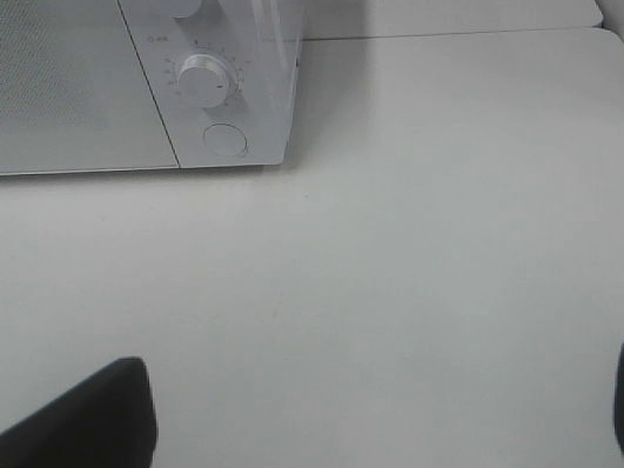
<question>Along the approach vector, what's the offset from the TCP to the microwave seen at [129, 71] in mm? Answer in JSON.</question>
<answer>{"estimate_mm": 361}</answer>
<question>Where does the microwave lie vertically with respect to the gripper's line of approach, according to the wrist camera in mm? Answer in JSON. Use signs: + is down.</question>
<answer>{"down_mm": -30}</answer>
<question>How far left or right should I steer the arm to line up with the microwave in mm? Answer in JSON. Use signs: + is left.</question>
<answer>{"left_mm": 177}</answer>
